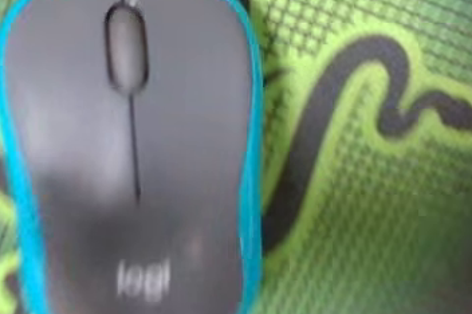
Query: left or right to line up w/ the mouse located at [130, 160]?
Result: left
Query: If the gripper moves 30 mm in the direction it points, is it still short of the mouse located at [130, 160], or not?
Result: yes
